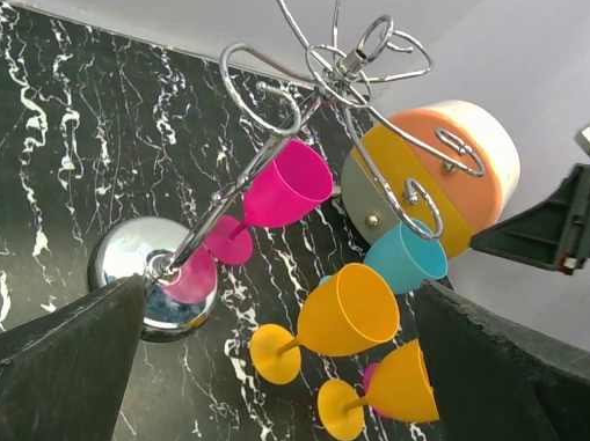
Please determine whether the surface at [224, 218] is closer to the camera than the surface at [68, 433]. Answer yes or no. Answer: No
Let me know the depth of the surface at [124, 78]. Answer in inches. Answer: Roughly 25.0 in
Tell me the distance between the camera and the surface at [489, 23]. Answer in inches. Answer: Roughly 35.4 in
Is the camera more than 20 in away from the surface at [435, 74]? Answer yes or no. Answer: Yes
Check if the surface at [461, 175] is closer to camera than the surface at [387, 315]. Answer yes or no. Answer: No
